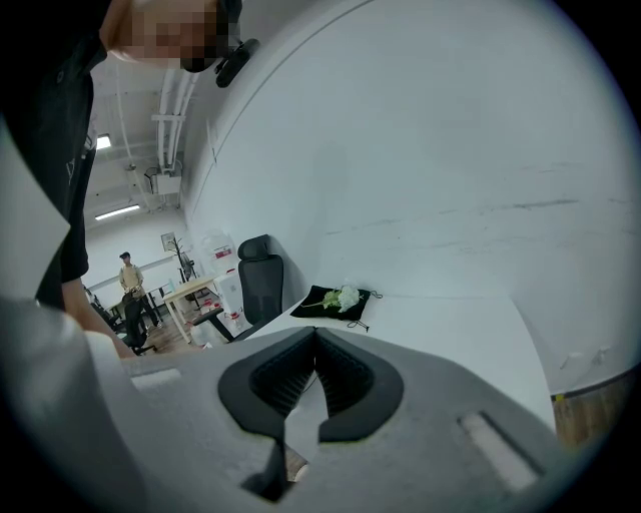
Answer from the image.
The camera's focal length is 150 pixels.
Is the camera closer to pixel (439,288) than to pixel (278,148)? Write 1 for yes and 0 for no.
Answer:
1
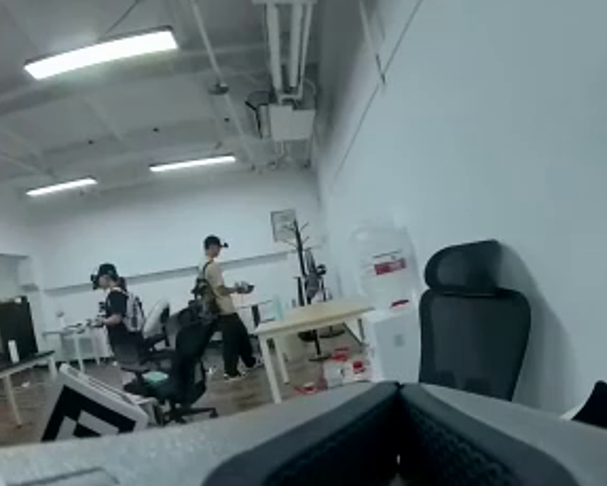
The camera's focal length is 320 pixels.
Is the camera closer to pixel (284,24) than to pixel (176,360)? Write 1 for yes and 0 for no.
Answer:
1
